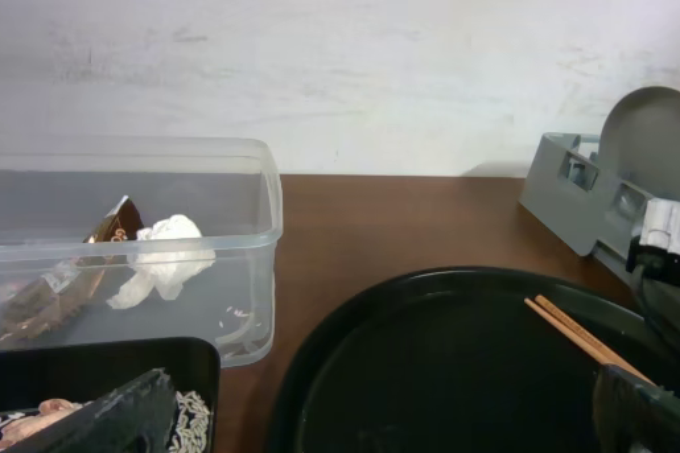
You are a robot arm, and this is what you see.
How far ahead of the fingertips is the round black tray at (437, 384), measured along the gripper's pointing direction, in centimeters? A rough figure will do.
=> approximately 17cm
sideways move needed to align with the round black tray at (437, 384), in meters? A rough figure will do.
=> 0.04m right
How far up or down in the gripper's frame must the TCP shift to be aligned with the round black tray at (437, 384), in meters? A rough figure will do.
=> 0.17m down
